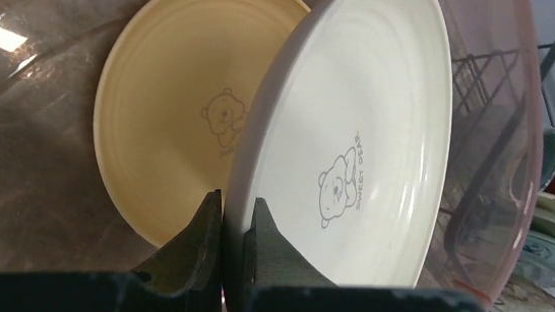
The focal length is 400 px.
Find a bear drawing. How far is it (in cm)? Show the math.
Position in the image: (225, 113)
Endpoints: (211, 130), (243, 104)
Apparent size = sqrt((243 - 211)^2 + (130 - 104)^2) = 41 px
Physical size ≈ 3.2 cm
Depth = focal length * physical size / apparent size = 400 * 3.2 / 41 = 31.2 cm
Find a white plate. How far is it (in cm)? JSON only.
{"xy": [343, 146], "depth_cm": 19.5}
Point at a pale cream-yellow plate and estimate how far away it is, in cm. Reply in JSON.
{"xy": [187, 65], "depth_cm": 26.8}
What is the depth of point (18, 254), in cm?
24.1
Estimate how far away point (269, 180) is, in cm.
15.7
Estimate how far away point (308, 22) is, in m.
0.129
